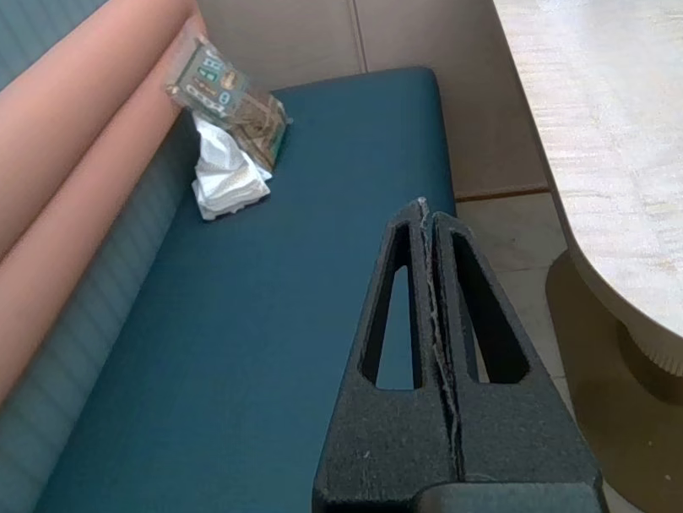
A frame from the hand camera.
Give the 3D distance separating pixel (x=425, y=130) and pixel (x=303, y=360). Measured in 3D, the distance from pixel (x=425, y=130) to pixel (x=303, y=360) is 65.9 cm.
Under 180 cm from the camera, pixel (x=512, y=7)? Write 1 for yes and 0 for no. 1
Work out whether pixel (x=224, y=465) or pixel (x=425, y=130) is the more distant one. In terms of distance to the camera, between pixel (x=224, y=465) and pixel (x=425, y=130) the larger belongs to pixel (x=425, y=130).
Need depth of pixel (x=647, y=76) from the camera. From where the picture was taken, pixel (x=647, y=76) is about 53.5 cm away.
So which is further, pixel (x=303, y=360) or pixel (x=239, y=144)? In this photo, of pixel (x=303, y=360) and pixel (x=239, y=144), the more distant one is pixel (x=239, y=144).
